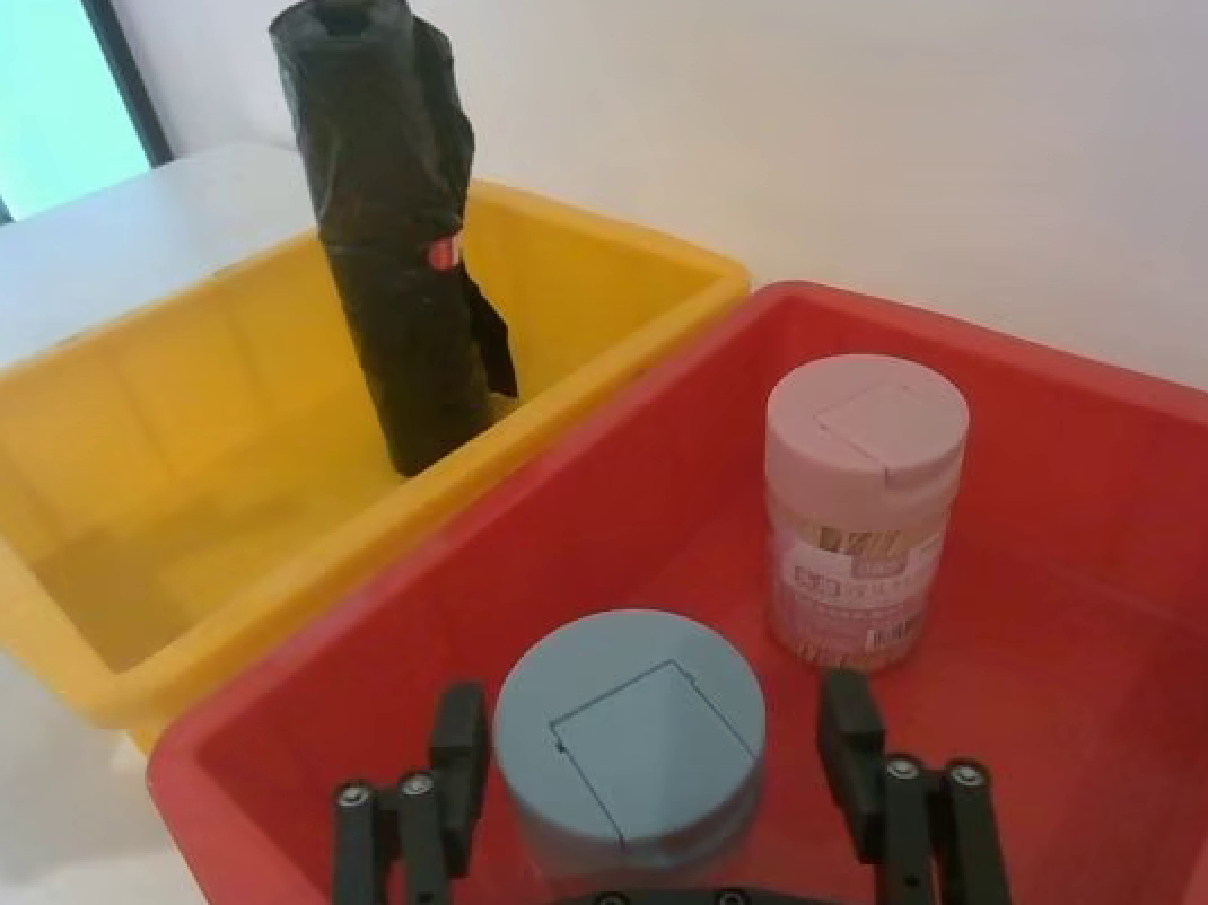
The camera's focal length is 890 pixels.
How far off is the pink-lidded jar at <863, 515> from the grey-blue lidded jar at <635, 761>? Straight line: 3.7 inches.
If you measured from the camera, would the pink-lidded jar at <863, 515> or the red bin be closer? The pink-lidded jar is in front.
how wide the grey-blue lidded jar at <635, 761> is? Roughly 1.9 inches.
